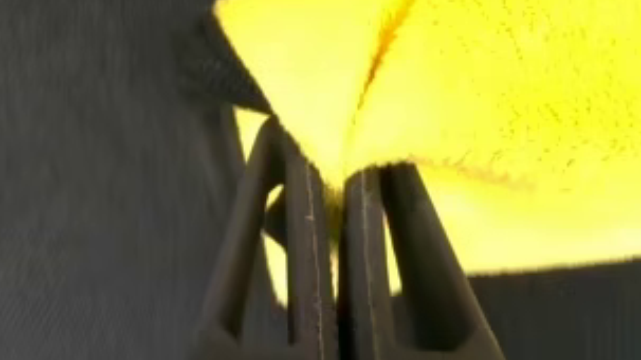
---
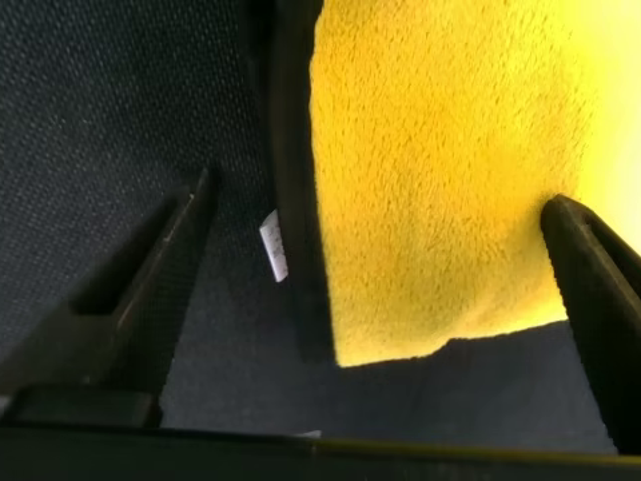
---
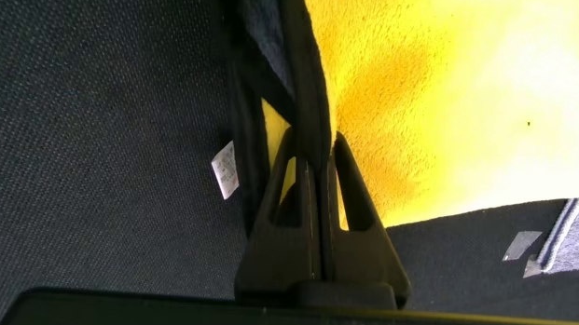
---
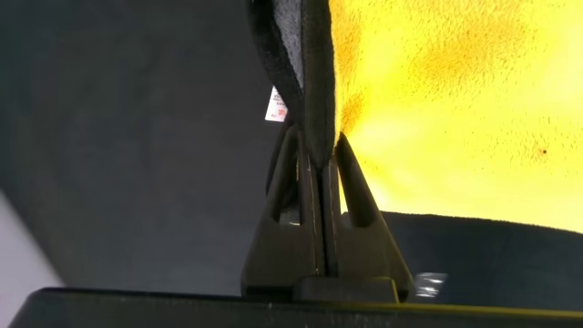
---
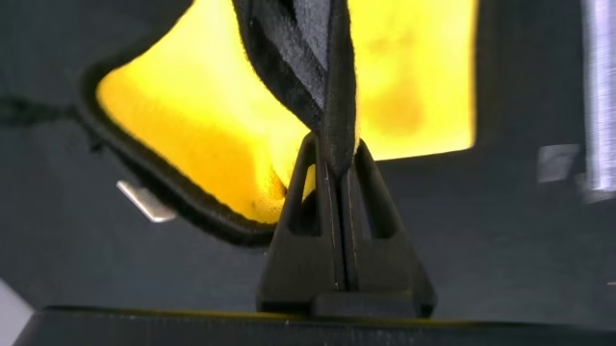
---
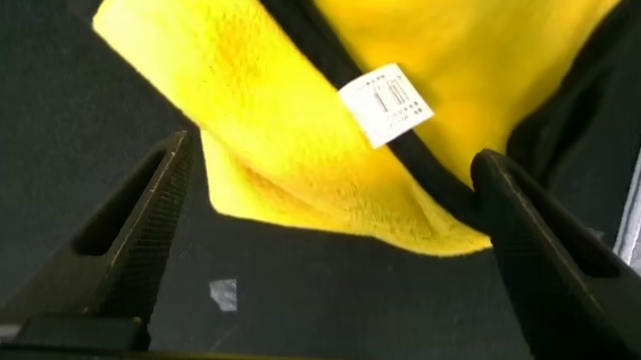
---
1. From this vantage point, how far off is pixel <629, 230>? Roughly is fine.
The photo places pixel <629, 230> at a depth of 8 inches.
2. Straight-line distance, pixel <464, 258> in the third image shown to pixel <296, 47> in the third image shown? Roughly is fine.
The distance from pixel <464, 258> in the third image shown to pixel <296, 47> in the third image shown is 8 inches.
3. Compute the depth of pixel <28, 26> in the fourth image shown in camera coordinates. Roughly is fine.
Pixel <28, 26> in the fourth image shown lies at roughly 8 inches from the camera.
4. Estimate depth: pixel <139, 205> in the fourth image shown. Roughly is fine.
Relative to the camera, pixel <139, 205> in the fourth image shown sits at a depth of 9 inches.
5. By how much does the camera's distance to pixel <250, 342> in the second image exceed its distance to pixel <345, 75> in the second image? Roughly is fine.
The extra depth of pixel <250, 342> in the second image over pixel <345, 75> in the second image is 2 inches.
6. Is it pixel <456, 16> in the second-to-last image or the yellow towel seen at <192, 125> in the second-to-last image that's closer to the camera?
Pixel <456, 16> in the second-to-last image and the yellow towel seen at <192, 125> in the second-to-last image differ in depth, and the closer of them is pixel <456, 16> in the second-to-last image.
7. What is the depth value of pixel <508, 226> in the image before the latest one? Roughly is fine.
Along the camera's viewing axis, pixel <508, 226> in the image before the latest one is 9 inches out.
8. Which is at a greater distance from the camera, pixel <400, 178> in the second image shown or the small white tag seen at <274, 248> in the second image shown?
Of pixel <400, 178> in the second image shown and the small white tag seen at <274, 248> in the second image shown, the more distant from the viewpoint is the small white tag seen at <274, 248> in the second image shown.
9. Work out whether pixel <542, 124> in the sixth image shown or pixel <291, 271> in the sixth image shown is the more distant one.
Given pixel <542, 124> in the sixth image shown and pixel <291, 271> in the sixth image shown, the farther one from the lens is pixel <291, 271> in the sixth image shown.
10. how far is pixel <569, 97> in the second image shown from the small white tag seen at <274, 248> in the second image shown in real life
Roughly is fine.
The estimated distance from pixel <569, 97> in the second image shown to the small white tag seen at <274, 248> in the second image shown is 4 inches.
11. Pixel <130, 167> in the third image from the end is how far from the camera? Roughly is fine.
From where the picture was taken, pixel <130, 167> in the third image from the end is about 9 inches away.
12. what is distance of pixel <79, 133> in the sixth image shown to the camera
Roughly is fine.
From the lens, pixel <79, 133> in the sixth image shown is about 7 inches away.
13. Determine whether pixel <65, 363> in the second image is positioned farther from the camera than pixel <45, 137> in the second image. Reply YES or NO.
NO
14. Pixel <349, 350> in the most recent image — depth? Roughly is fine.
The depth of pixel <349, 350> in the most recent image is 10 inches.
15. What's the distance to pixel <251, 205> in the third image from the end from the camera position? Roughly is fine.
In camera coordinates, pixel <251, 205> in the third image from the end has a depth of 9 inches.
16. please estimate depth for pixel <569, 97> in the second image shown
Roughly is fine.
Pixel <569, 97> in the second image shown sits 4 inches from the camera.
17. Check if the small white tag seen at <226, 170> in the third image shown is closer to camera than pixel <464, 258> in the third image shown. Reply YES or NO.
YES
